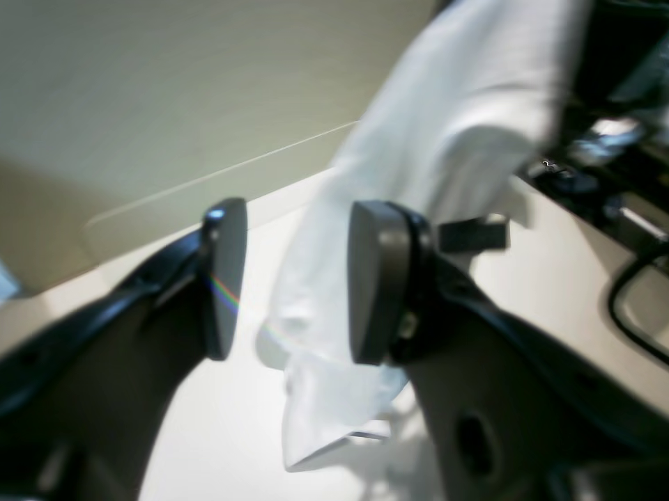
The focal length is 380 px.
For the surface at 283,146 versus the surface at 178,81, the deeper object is the surface at 283,146.
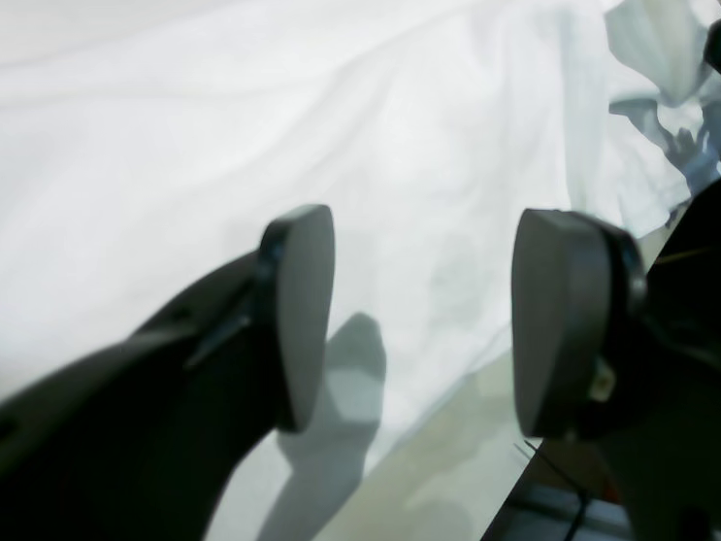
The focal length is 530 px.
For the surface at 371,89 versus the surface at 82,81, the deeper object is the surface at 371,89.
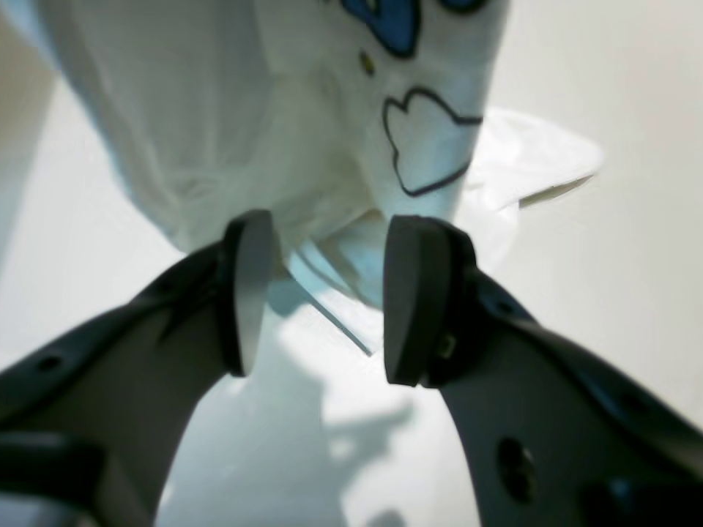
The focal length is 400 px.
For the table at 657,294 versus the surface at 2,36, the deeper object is the surface at 2,36.
